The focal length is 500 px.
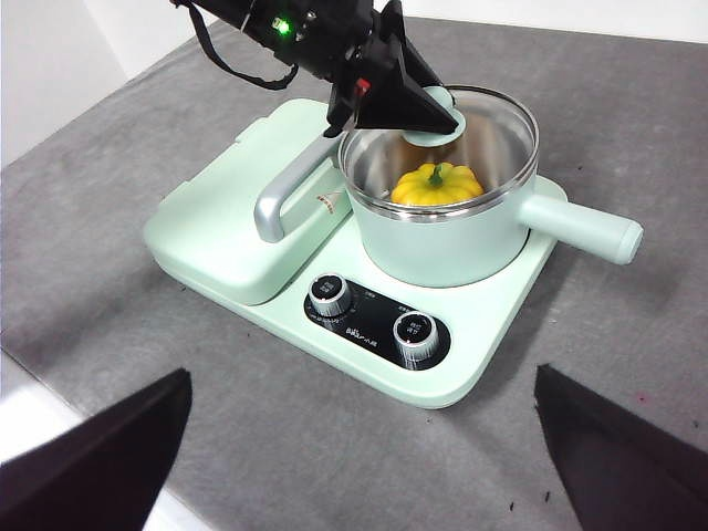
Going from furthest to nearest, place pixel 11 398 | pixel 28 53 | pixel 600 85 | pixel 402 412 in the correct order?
pixel 28 53, pixel 600 85, pixel 11 398, pixel 402 412

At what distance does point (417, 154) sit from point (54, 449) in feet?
1.297

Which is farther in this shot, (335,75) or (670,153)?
(670,153)

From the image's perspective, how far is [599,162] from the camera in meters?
0.556

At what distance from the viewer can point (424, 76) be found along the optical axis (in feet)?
1.265

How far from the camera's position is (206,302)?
0.534m

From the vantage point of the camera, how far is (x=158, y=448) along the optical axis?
10.6 cm

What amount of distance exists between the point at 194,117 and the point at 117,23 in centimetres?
80.0

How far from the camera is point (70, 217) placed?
2.238ft

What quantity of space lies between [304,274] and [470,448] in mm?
203

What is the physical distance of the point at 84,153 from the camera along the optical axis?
2.579ft

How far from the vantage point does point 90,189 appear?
2.351 ft

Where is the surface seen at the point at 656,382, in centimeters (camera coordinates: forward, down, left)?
(38.9, 9.2, -22.8)

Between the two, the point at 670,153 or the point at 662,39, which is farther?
the point at 662,39

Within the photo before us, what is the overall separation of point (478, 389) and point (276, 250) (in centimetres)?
20.9

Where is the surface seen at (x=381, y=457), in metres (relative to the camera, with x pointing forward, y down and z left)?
(0.392, 0.152, -0.014)

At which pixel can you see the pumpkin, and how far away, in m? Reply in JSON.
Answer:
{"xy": [437, 184], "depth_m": 0.423}

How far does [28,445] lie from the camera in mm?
462
